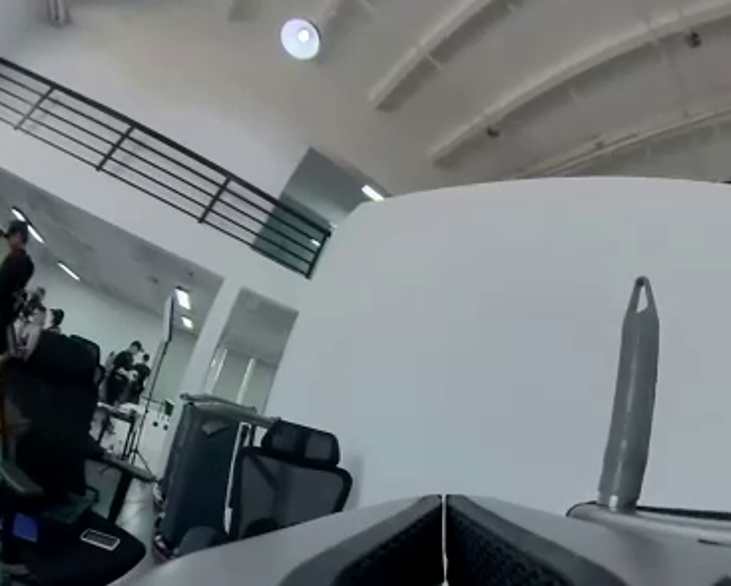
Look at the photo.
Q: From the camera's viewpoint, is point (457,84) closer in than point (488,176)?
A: Yes
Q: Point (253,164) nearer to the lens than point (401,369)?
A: No
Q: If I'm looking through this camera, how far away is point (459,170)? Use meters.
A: Around 5.62 meters
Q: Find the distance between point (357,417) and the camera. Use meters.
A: Around 1.61 meters
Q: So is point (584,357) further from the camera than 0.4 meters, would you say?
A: Yes
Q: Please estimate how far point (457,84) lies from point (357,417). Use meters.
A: Around 5.06 meters
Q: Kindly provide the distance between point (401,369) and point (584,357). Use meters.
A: Around 0.92 meters
